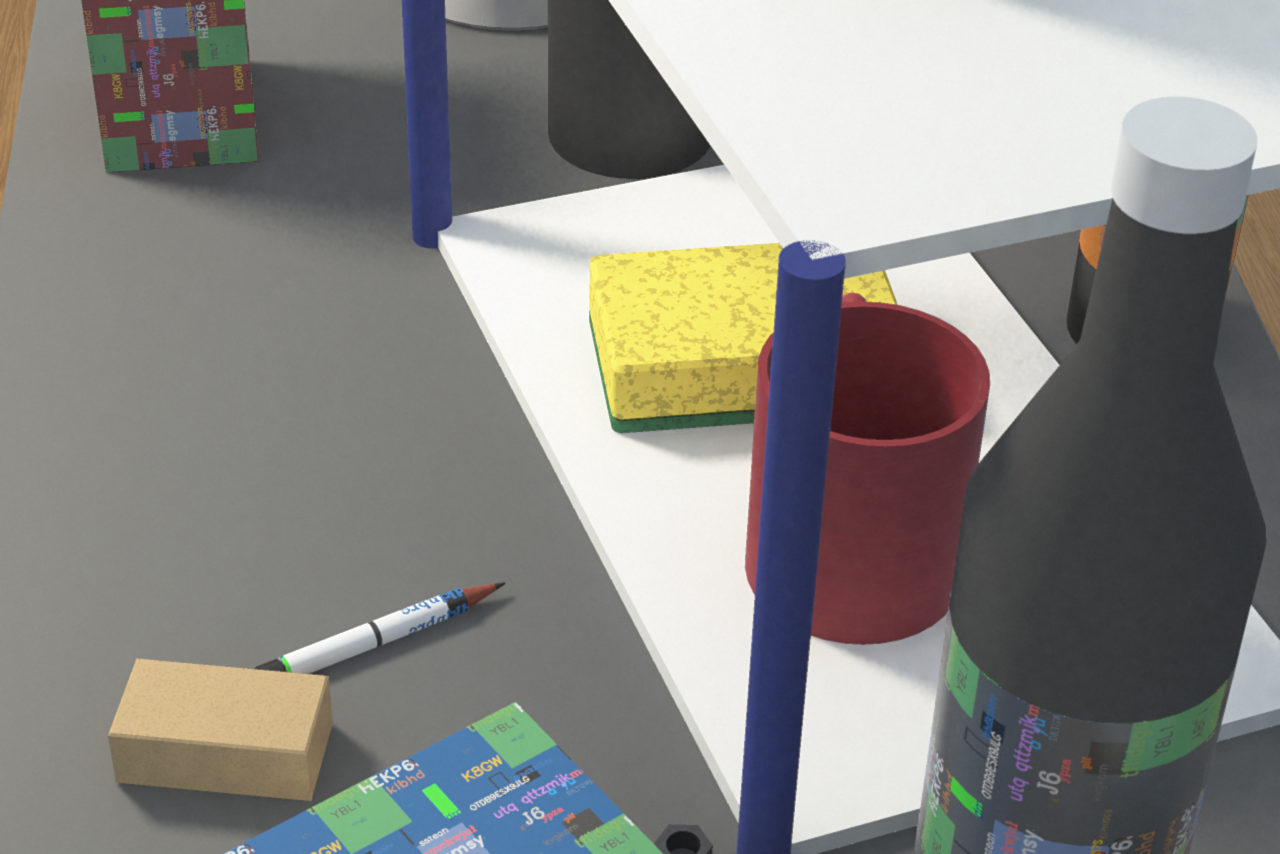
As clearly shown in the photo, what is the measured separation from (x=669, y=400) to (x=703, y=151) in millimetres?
202

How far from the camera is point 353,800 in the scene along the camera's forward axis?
0.74 meters

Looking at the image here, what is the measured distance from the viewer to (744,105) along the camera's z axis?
0.67 m

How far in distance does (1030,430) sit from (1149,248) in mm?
66

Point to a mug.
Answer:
(887,482)

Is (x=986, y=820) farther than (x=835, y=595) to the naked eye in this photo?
No

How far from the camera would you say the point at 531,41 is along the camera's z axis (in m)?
1.15

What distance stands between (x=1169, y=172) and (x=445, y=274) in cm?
50.9

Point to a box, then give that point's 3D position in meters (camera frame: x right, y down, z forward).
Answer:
(221, 729), at (-0.133, 0.096, 0.775)

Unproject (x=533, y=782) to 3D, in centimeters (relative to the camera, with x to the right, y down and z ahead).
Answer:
(-3.3, 11.0, 75.3)

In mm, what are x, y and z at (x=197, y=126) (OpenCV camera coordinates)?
(-190, -129, 1048)

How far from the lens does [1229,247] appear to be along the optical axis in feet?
1.82

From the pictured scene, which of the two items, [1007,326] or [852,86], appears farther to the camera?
[1007,326]

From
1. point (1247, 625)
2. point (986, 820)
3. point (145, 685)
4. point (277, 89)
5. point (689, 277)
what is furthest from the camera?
point (277, 89)

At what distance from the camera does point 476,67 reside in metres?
1.13

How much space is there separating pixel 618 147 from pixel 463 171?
6.9cm

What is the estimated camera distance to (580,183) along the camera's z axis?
3.470ft

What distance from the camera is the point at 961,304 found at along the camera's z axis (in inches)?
38.67

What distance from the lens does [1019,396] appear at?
938 mm
